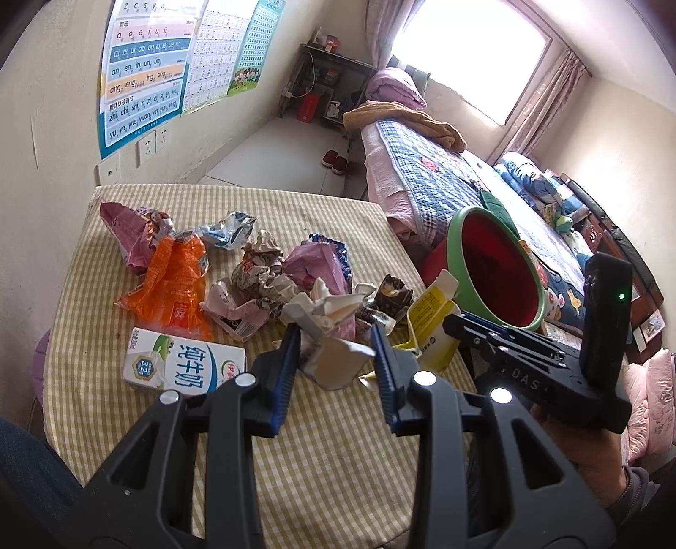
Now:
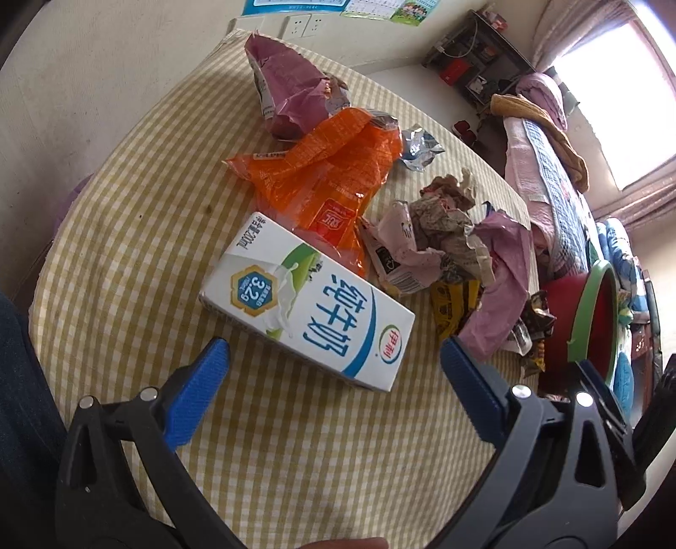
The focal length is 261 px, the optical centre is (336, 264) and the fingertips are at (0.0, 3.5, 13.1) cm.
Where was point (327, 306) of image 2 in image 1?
[183, 363]
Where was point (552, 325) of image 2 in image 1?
[411, 296]
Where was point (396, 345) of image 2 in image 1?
[234, 371]
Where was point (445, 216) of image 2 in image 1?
[247, 275]
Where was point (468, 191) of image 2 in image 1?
[264, 245]
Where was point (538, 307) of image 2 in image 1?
[390, 290]
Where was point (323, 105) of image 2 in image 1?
[150, 244]
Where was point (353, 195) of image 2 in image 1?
[184, 293]
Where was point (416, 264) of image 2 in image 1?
[242, 315]
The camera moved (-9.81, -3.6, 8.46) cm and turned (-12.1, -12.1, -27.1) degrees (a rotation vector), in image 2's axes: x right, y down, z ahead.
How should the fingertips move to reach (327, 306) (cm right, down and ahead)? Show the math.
Match in image 1: (183, 363)
Lens distortion: too large to triangulate
Depth by eye: about 12.6 cm
Right of the camera = (x - centre x) * depth / focal length = (327 - 336) * 12.6 / 261 = -0.4 cm
Down from the camera = (y - centre y) * depth / focal length = (306 - 264) * 12.6 / 261 = 2.0 cm
From the fingertips = (right, down, depth) - fingertips = (-0.4, 2.0, 12.6) - (0.0, 3.5, 13.1) = (-0.4, -1.5, -0.5) cm
Between the fingers? maybe
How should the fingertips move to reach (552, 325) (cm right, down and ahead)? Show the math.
Match in image 1: (411, 296)
Lens distortion: too large to triangulate
Depth by eye: about 20.5 cm
Right of the camera: about 23.7 cm
Down from the camera: about 6.6 cm
From the fingertips = (right, down, depth) - fingertips = (23.7, 6.6, 20.5) - (0.0, 3.5, 13.1) = (23.7, 3.1, 7.4) cm
Between the fingers? no
